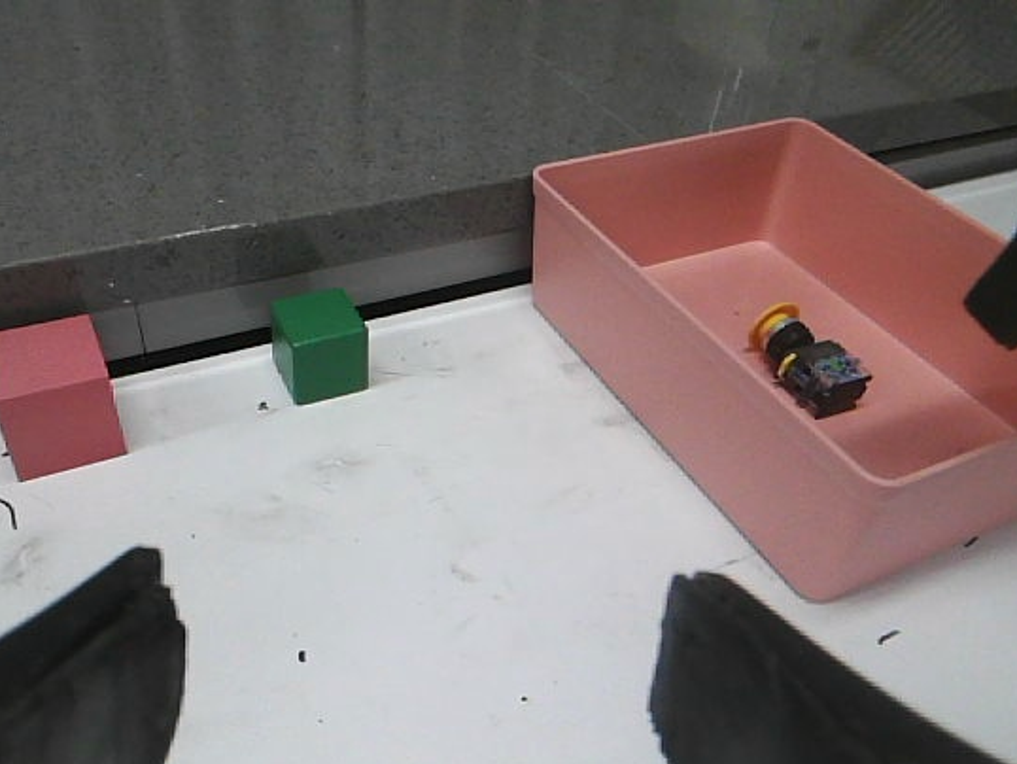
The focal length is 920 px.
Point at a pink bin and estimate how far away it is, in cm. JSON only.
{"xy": [666, 244], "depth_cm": 70.3}
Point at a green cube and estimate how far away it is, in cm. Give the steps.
Pixel: (320, 339)
Opposite edges: (310, 294), (330, 396)
Size in the image = √((330 - 310)² + (396 - 294)²) = 104 px
Actual size ≈ 6.4 cm
Depth = focal length · actual size / size in the image = 920 · 6.4 / 104 = 56.6 cm
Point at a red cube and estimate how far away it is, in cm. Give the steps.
Pixel: (48, 373)
Opposite edges: (34, 326), (69, 467)
Size in the image = √((69 - 34)² + (467 - 326)²) = 145 px
Actual size ≈ 8.1 cm
Depth = focal length · actual size / size in the image = 920 · 8.1 / 145 = 51.4 cm
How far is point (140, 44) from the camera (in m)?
0.75
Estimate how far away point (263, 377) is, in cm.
59.1
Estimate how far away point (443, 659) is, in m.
0.44
